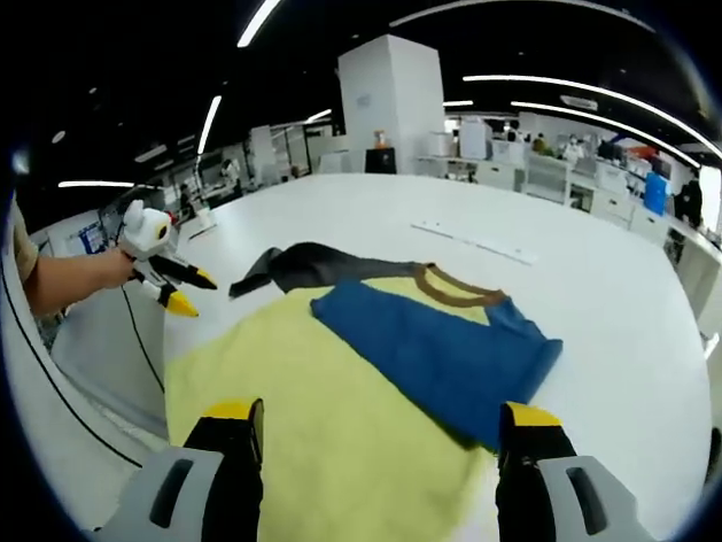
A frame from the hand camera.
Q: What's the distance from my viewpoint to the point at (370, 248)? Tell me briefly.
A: Maybe 47.6 cm.
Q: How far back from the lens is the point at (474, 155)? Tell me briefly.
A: About 209.2 cm from the camera.
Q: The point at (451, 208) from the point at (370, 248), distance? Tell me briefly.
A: Just about 32.9 cm.
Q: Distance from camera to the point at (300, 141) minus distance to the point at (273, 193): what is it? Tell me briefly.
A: 378.2 cm.
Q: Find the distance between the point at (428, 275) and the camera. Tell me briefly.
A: Roughly 35.5 cm.
